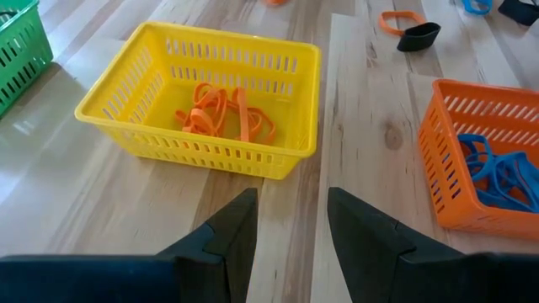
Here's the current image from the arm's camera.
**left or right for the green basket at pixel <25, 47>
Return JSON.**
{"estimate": "left"}

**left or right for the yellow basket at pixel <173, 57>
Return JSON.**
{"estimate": "left"}

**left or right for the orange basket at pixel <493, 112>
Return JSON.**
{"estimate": "right"}

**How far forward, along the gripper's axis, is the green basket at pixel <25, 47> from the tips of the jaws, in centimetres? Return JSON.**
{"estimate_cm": 16}

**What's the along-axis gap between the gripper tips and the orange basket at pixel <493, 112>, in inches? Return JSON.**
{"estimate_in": 5}

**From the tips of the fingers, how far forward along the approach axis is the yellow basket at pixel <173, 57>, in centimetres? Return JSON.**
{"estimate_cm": 16}

